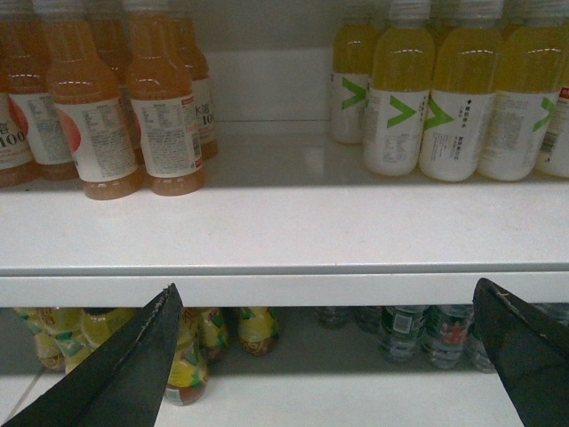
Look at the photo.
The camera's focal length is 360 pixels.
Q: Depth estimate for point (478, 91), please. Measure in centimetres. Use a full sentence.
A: The depth of point (478, 91) is 35.8cm.
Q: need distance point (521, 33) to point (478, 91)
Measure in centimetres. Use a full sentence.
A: A string stretched from point (521, 33) to point (478, 91) would measure 7.0cm.
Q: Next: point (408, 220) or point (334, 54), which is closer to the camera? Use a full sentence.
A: Of point (334, 54) and point (408, 220), the one nearer the lens is point (408, 220).
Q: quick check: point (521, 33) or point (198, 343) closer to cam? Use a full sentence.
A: Of point (521, 33) and point (198, 343), the shallower in depth is point (521, 33).
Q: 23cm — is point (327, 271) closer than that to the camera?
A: Nope
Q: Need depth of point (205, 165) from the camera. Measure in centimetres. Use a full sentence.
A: The depth of point (205, 165) is 47.2cm.
